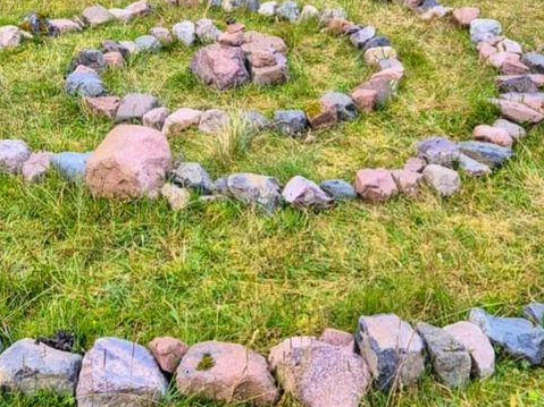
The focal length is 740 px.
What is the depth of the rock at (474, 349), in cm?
378.1
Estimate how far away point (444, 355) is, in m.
3.680
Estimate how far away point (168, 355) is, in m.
3.713
